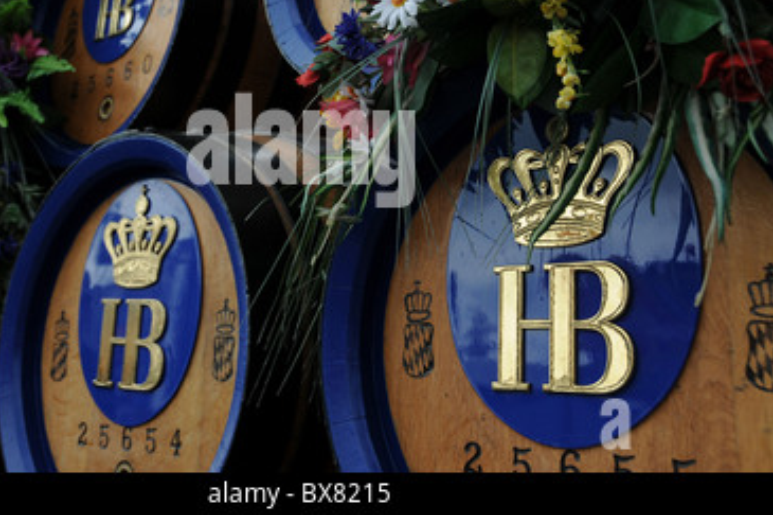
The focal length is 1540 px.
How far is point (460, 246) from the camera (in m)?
2.112
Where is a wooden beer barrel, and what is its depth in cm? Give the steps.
Pixel: (149, 318)
Edge pixels: (136, 471), (170, 140)
Size in pixels = √((170 − 136)² + (471 − 140)²) = 333 px
Physical size ≈ 54.2 cm
Depth = focal length × physical size ÷ size in pixels = 1540 × 54.2 ÷ 333 = 250.7 cm
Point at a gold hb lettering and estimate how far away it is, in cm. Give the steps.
Pixel: (564, 327)
Edge pixels: (500, 331), (625, 331)
Size in pixels = 625 − 500 = 125 px
Physical size ≈ 15.9 cm
Depth = focal length × physical size ÷ size in pixels = 1540 × 15.9 ÷ 125 = 195.9 cm
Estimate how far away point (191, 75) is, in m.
2.866
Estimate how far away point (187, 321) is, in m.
2.420
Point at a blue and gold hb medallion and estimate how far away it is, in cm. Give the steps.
Pixel: (570, 282)
Edge pixels: (570, 444), (574, 130)
Size in pixels = √((574 − 570)² + (444 − 130)²) = 314 px
Physical size ≈ 40.1 cm
Depth = focal length × physical size ÷ size in pixels = 1540 × 40.1 ÷ 314 = 196.7 cm
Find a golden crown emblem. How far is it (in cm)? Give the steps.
Pixel: (549, 191)
Edge pixels: (502, 204), (627, 176)
Size in pixels = √((627 − 502)² + (204 − 176)²) = 128 px
Physical size ≈ 16.6 cm
Depth = focal length × physical size ÷ size in pixels = 1540 × 16.6 ÷ 128 = 199.7 cm
